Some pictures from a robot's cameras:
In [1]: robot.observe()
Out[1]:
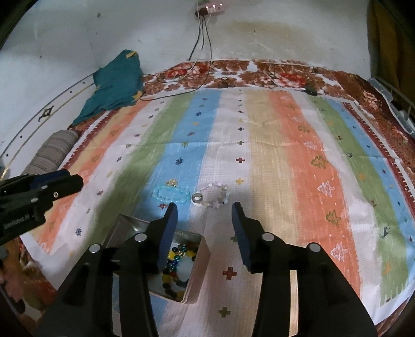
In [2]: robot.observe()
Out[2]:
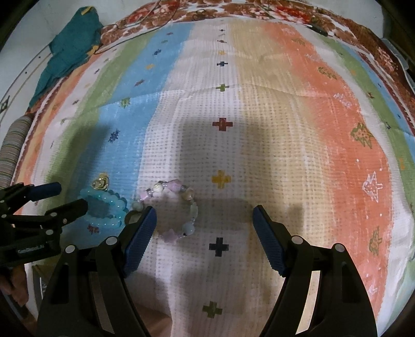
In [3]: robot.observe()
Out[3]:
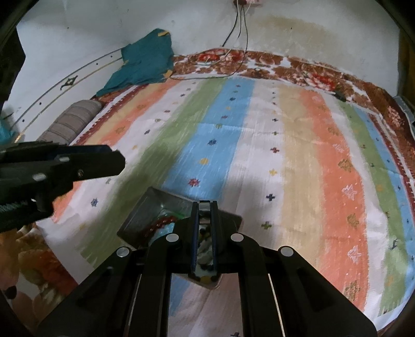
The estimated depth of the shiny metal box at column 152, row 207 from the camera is 227mm.
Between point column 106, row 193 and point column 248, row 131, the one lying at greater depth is point column 248, row 131.
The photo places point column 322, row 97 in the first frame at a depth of 541mm.
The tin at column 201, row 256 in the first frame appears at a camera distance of 168mm.
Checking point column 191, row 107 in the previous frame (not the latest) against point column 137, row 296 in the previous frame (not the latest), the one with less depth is point column 137, row 296 in the previous frame (not the latest).
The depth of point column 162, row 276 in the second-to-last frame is 110mm.
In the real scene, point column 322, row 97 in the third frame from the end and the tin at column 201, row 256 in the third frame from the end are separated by 784mm, point to point.
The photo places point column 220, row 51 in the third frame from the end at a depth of 775mm.
